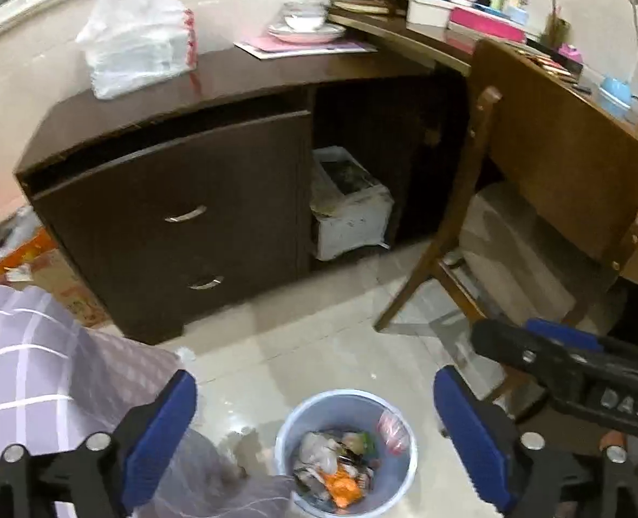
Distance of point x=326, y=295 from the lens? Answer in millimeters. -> The camera is 1015 mm from point x=326, y=295.
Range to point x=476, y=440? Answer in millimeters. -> Maybe 75 mm.
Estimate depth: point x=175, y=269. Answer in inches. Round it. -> Close to 29 in.
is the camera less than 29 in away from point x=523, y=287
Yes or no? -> yes
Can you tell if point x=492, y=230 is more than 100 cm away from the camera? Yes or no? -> no
